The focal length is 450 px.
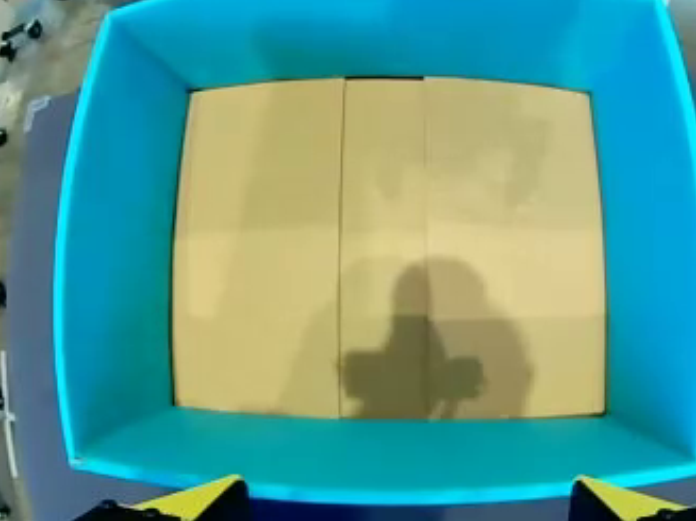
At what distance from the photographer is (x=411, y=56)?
32.7 cm

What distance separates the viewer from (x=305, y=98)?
36.7cm

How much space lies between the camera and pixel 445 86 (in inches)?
13.89

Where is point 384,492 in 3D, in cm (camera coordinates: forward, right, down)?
(19.3, 1.5, 10.9)

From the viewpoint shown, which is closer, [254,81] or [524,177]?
[524,177]

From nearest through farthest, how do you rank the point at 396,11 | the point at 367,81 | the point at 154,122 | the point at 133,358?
the point at 396,11
the point at 133,358
the point at 154,122
the point at 367,81

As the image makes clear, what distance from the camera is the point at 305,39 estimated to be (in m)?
0.308

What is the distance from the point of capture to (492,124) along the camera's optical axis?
1.129 ft

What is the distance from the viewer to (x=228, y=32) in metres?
0.296

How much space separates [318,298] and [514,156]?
0.631ft

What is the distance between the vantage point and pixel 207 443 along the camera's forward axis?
0.861 ft

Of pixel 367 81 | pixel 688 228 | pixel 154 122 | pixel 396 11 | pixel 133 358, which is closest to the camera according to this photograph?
pixel 688 228

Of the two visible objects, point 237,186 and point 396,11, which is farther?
point 237,186

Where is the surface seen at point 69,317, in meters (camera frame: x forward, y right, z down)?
(0.233, -0.169, 0.028)

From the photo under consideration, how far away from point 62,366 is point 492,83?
0.377 m

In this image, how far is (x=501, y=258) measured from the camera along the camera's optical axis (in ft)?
1.088

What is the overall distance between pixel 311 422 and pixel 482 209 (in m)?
0.209

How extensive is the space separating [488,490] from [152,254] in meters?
0.292

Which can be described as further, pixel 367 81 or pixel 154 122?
pixel 367 81

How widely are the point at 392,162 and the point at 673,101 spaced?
21.3cm

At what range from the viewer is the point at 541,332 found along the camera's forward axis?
32.0 cm

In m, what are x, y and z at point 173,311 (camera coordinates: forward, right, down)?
(0.360, -0.149, 0.039)

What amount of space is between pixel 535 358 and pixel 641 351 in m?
0.086
